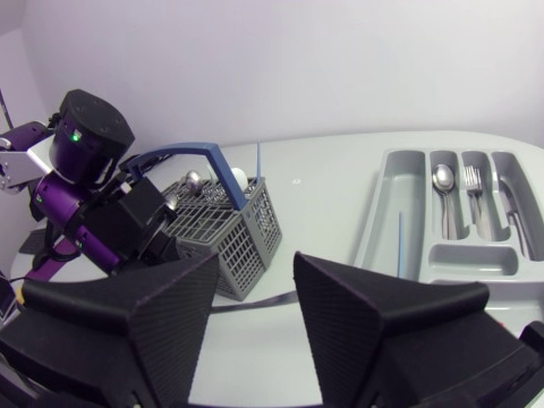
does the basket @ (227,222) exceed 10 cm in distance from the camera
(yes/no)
yes
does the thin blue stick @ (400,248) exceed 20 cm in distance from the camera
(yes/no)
yes
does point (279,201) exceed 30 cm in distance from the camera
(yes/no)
yes
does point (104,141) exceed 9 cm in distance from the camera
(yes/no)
yes
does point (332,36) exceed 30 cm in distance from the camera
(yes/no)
yes
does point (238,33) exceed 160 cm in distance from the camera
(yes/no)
no
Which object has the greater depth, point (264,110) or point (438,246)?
point (264,110)
